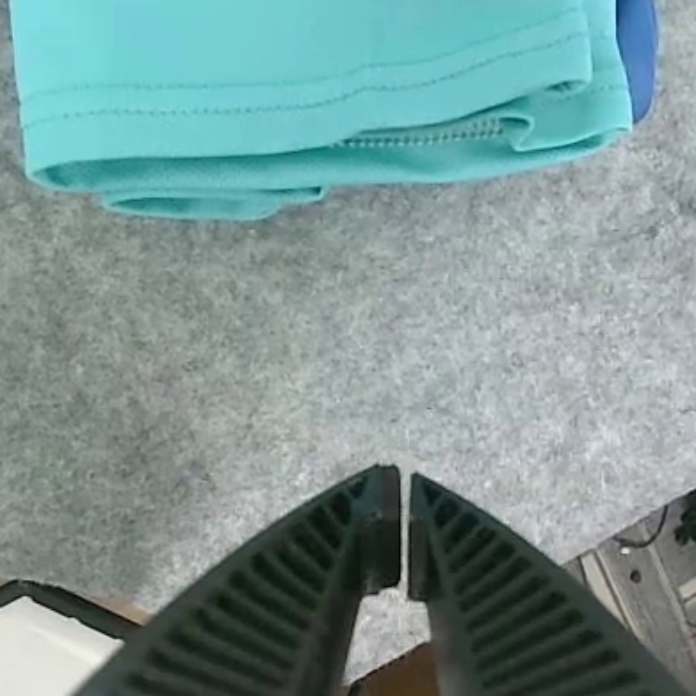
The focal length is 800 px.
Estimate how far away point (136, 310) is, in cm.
24.9
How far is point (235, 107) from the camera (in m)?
0.19
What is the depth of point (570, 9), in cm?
19.1
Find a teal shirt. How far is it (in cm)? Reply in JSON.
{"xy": [210, 73], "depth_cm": 19.1}
